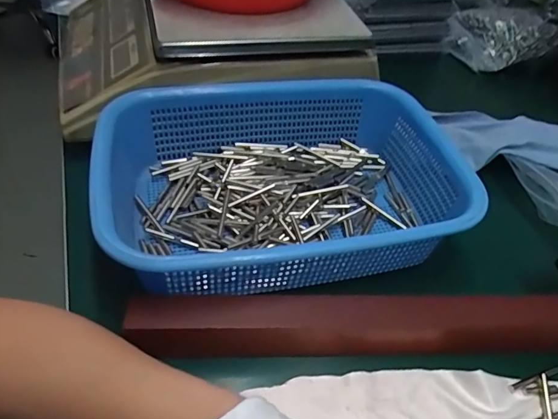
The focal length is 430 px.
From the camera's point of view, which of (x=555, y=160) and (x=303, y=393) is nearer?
(x=303, y=393)

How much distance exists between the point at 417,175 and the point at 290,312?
0.201m

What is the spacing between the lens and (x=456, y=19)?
62.5 cm

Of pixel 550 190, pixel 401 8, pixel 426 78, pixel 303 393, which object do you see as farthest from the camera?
pixel 426 78

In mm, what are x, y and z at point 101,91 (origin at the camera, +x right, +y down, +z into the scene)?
(-159, -105, 396)

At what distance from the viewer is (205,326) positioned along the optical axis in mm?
266

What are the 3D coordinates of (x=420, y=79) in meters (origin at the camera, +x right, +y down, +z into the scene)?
(0.219, -0.200, 0.673)

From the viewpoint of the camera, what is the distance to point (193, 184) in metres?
0.395

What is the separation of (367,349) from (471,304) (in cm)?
8.0

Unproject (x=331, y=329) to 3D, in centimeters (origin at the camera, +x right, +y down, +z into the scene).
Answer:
(3.6, 8.2, 28.6)

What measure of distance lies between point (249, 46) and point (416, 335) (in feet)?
0.917

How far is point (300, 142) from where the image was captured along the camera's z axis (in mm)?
453

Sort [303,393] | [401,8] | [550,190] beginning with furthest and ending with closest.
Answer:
[401,8] > [550,190] > [303,393]

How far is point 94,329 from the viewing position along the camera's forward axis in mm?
250

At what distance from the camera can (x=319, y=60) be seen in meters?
0.424

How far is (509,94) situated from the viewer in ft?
2.084

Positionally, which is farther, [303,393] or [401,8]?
[401,8]

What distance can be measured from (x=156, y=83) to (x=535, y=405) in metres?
0.387

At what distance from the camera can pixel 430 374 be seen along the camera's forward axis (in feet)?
0.957

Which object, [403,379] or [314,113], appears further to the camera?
[314,113]

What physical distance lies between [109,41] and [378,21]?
35.4 cm

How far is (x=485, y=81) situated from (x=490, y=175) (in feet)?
0.818

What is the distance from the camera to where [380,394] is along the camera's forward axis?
279 mm
